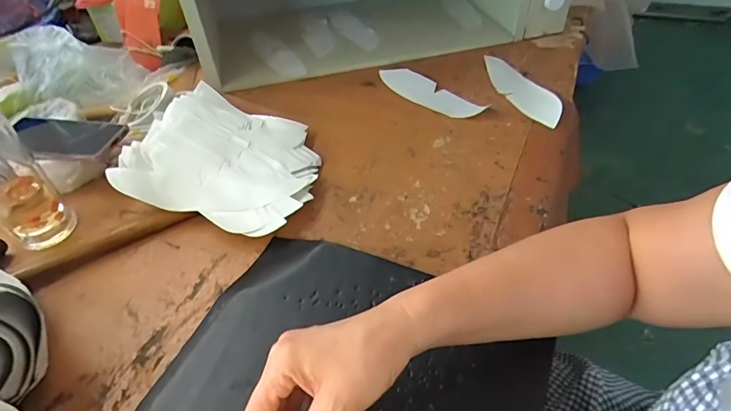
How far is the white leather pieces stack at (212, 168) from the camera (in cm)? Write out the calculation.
Edge pixels: (148, 130), (312, 199)
Real size: about 24.0 cm
Size in pixels = sqrt((312 - 148)^2 + (199 - 130)^2) = 178 px
Focal length: about 440 px
Depth = focal length * real size / size in pixels = 440 * 24.0 / 178 = 59.3 cm
